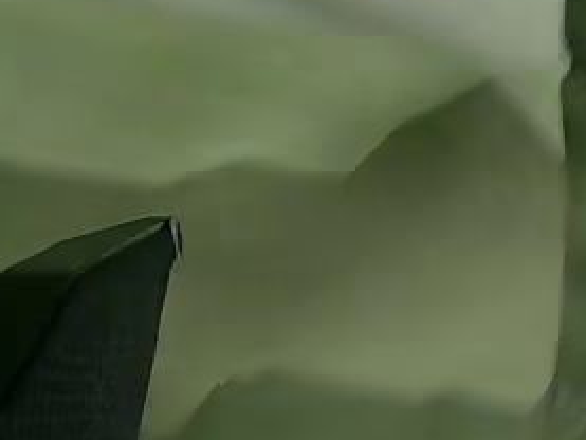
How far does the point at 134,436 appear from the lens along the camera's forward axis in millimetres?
95

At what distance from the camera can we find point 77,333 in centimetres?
7.6

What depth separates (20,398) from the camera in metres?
0.067

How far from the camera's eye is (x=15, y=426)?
67mm

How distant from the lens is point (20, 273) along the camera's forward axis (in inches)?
3.22

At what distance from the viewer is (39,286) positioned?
0.254ft
